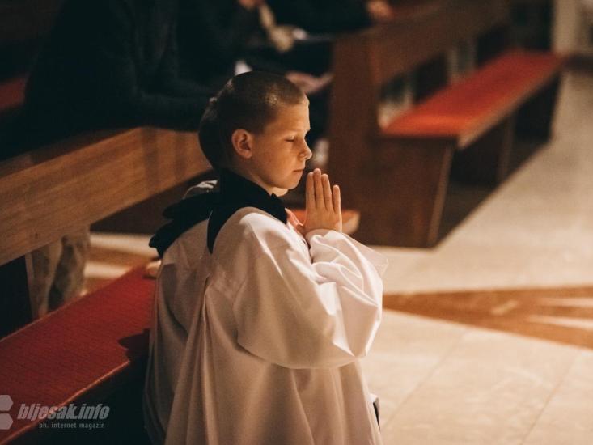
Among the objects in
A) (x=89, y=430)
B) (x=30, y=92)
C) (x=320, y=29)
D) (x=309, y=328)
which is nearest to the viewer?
(x=309, y=328)

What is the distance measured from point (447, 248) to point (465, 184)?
2036 mm

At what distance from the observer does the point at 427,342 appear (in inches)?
291

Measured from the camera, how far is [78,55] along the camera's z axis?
20.2 feet

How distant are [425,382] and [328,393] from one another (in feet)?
7.53

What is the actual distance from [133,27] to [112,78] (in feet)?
0.59

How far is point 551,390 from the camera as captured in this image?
6.62m

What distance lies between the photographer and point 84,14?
6.12m

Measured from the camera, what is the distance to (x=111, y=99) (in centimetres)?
621

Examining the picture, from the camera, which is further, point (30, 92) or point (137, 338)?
point (30, 92)

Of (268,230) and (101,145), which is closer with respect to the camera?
(268,230)

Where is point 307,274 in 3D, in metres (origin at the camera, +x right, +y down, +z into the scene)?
(0.02, 0.11, 4.25)

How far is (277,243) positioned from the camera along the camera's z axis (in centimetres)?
429

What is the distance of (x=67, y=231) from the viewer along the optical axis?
223 inches

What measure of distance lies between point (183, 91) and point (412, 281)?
2050 millimetres

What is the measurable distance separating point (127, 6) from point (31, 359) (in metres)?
1.54

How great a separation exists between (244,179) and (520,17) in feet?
47.5

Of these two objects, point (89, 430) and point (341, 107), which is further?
point (341, 107)

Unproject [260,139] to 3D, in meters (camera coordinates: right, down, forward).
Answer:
(-0.08, -0.18, 4.46)

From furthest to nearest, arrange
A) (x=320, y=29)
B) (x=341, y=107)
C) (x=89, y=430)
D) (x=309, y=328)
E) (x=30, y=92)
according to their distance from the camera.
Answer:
(x=320, y=29) > (x=341, y=107) > (x=30, y=92) > (x=89, y=430) > (x=309, y=328)

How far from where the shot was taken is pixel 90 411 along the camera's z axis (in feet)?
16.3

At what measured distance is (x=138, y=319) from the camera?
18.0 ft

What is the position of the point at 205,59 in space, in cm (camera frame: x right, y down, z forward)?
(-41, -74, 910)
